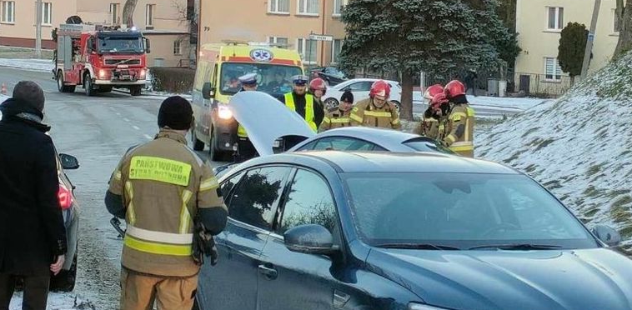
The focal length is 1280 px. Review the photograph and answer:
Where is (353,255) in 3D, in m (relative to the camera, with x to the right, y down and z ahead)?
(0.19, 0.50, 6.38)

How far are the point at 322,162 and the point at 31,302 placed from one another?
183 cm

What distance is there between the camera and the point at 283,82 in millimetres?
25413

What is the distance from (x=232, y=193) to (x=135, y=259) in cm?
138

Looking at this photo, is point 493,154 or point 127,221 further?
point 493,154

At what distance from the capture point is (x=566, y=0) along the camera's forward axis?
65200 millimetres

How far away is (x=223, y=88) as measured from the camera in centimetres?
2500

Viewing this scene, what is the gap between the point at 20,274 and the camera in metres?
7.17

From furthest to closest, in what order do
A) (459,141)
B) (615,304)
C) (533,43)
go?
(533,43) > (459,141) > (615,304)

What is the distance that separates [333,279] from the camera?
637 centimetres

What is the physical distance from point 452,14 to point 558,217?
3385 cm

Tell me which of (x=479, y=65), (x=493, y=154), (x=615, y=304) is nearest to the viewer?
(x=615, y=304)

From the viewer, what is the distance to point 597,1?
147 ft

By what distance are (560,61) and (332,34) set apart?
17051mm

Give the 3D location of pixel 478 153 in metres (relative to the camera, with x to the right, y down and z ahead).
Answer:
(2.95, -0.02, 23.18)

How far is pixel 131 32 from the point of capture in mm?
52909

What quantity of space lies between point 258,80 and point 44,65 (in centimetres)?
5019

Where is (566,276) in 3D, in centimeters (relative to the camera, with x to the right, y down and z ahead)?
(119, 58, 606)

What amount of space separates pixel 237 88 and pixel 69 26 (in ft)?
103

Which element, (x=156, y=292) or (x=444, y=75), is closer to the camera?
(x=156, y=292)

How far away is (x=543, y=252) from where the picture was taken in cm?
654

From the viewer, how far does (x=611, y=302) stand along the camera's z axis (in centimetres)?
582
